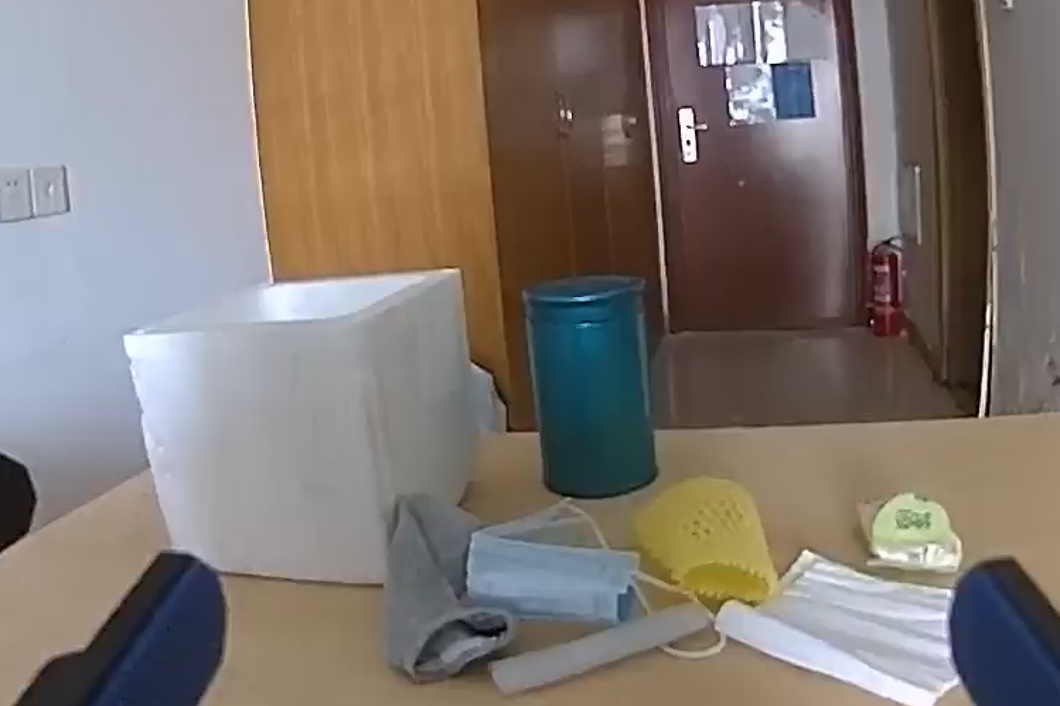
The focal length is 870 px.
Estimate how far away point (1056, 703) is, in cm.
7.4
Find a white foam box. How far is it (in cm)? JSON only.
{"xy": [297, 406], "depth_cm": 47.1}
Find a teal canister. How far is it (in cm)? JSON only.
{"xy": [588, 323], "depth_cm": 58.7}
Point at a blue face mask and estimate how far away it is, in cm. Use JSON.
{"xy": [541, 565], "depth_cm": 42.1}
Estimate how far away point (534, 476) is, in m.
0.66
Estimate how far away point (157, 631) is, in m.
0.08
